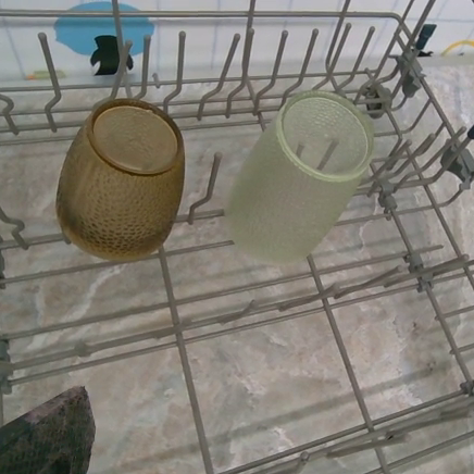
To put the amber cup at [120, 179] at the image centre by sliding the object itself, should it move left or right?
Answer:
right
From the camera's perspective, if the gripper moves sideways to knock the amber cup at [120, 179] aside, is the gripper side closest to the amber cup at [120, 179] its right or left?
Answer:
left
